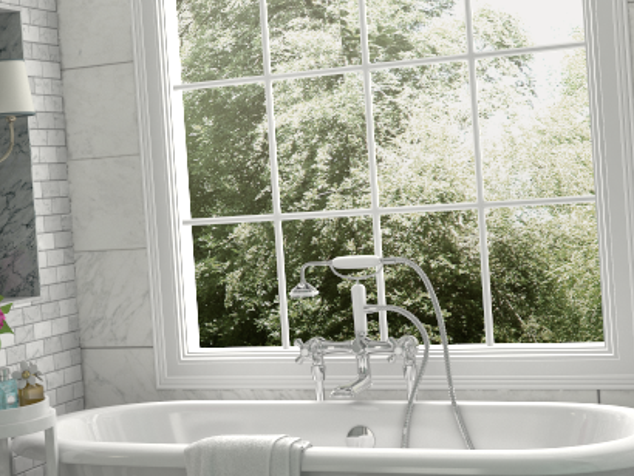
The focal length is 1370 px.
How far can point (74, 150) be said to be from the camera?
17.6 feet

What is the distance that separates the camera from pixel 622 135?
4.67 meters

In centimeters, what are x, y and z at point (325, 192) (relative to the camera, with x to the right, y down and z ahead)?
(6, -35, 1043)

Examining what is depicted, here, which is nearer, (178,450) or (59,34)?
(178,450)

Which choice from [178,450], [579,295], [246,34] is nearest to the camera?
[178,450]

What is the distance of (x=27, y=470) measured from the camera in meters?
5.01

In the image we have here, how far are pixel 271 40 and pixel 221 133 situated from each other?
818 mm

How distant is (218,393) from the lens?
5223 millimetres

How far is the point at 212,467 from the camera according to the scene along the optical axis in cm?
398

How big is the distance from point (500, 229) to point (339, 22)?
1945 millimetres

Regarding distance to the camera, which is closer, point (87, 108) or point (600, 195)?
point (600, 195)

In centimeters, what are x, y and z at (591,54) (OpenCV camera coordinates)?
(91, -61, 469)

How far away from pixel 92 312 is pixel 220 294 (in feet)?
17.7

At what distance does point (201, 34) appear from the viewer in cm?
1070

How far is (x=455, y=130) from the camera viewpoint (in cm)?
1007

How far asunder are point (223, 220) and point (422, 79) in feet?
17.0

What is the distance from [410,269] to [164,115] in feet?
17.1

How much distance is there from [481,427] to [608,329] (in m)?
0.55

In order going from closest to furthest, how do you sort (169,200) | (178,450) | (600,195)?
1. (178,450)
2. (600,195)
3. (169,200)

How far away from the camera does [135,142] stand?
17.3 feet

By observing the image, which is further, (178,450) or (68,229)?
(68,229)

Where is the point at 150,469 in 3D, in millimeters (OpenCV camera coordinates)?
(-507, 705, 4156)

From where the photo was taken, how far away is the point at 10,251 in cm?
518
